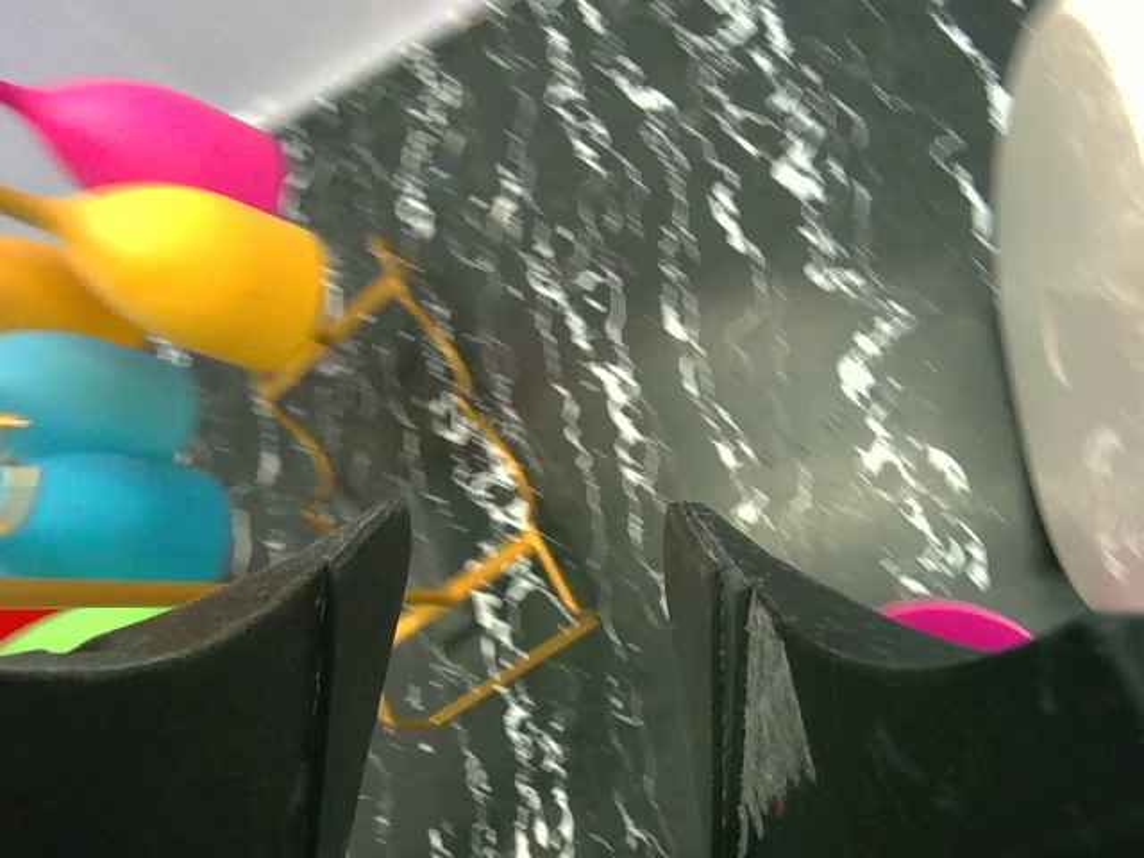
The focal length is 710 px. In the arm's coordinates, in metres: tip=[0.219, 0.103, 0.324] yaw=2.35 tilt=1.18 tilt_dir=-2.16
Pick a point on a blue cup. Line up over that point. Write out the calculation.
Blue cup: at (93, 394)
Going straight down, the gripper lands at: (775, 581)
Gap right in the picture ≈ -0.294 m
Gap up in the picture ≈ 0.091 m
Picture right, in the arm's axes = (cos(yaw), sin(yaw)) = (cos(2.35), sin(2.35)) = (-0.703, 0.711)
Picture up, in the arm's axes = (-sin(yaw), cos(yaw)) = (-0.711, -0.703)
Move = gap right * picture right + gap up * picture up = -0.294 * (-0.703, 0.711) + 0.091 * (-0.711, -0.703) = (0.142, -0.273) m
Goal = tip + move = (0.219, 0.103) + (0.142, -0.273) = (0.361, -0.170) m
Length of the move = sqrt(0.142^2 + (-0.273)^2) = 0.308 m
Lined up already (within 0.02 m)? 0.308 >= 0.02, so no
